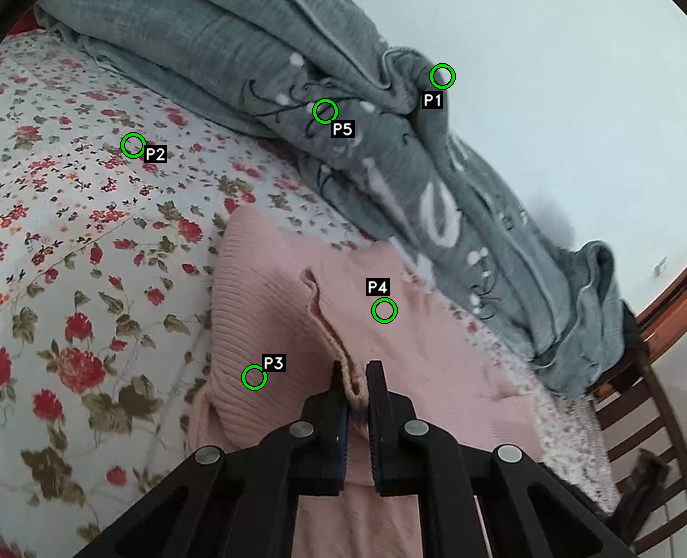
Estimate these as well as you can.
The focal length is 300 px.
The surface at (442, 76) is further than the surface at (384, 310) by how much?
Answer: ~2.2 in.
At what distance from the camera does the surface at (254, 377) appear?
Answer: ~4.7 in.
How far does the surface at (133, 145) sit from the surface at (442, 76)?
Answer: ~15.0 in.
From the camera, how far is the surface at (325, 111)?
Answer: ~11.8 in.
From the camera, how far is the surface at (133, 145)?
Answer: ~7.4 in.
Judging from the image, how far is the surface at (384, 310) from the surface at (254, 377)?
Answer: ~7.0 in.
